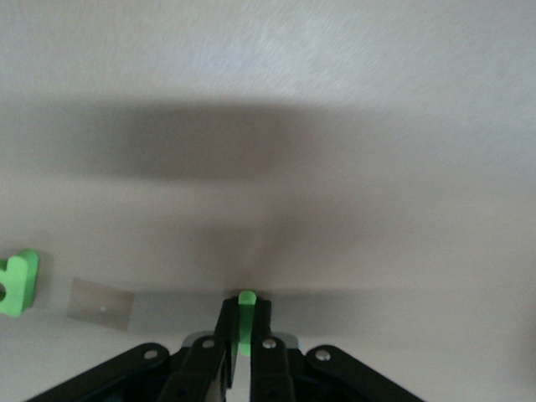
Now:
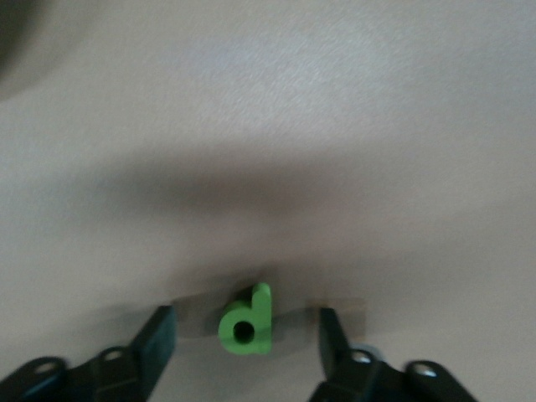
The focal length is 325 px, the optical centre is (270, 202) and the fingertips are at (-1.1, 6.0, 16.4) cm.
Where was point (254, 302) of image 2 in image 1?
[9, 265]
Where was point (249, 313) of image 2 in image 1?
[3, 275]
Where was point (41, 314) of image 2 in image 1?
out of view
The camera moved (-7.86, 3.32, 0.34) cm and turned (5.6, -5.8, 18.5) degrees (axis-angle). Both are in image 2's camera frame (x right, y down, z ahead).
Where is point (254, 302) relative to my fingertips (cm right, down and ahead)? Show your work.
Same point in image 1: (9, 265)
Lens distortion: small
Without the rotation = (9, 265) rotated by (-5.6, 5.8, -18.5) degrees = (87, 365)
Disparity in x = 87 - 254 = -167 px
Pixels from centre = 87 - 270 = -183 px
Depth = (focal length * move right - pixels from centre * move ahead) / disparity = (325 * (-7.86) - (-183) * 0.34) / (-167) = (-2554.5 - (-62.22)) / (-167) = -2492.28 / (-167) = 14.9 cm
Right of the camera = (x - centre x) * depth / focal length = (254 - 270) * 14.9 / 325 = -0.7 cm
Down from the camera = (y - centre y) * depth / focal length = (302 - 202) * 14.9 / 325 = 4.6 cm
From the fingertips = (right, down, depth) - fingertips = (-0.7, 4.6, 14.9) - (-1.1, 6.0, 16.4) = (0.4, -1.4, -1.5) cm
Between the fingers? maybe
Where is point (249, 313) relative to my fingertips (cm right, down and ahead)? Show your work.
Same point in image 1: (3, 275)
Lens distortion: small
Without the rotation = (3, 275) rotated by (-5.6, 5.8, -18.5) degrees = (84, 377)
Disparity in x = 84 - 249 = -165 px
Pixels from centre = 84 - 270 = -186 px
Depth = (focal length * move right - pixels from centre * move ahead) / disparity = (325 * (-7.86) - (-186) * 0.34) / (-165) = (-2554.5 - (-63.24)) / (-165) = -2491.26 / (-165) = 15.1 cm
Right of the camera = (x - centre x) * depth / focal length = (249 - 270) * 15.1 / 325 = -1.0 cm
Down from the camera = (y - centre y) * depth / focal length = (313 - 202) * 15.1 / 325 = 5.2 cm
From the fingertips = (right, down, depth) - fingertips = (-1.0, 5.2, 15.1) - (-1.1, 6.0, 16.4) = (0.1, -0.8, -1.3) cm
Between the fingers? yes
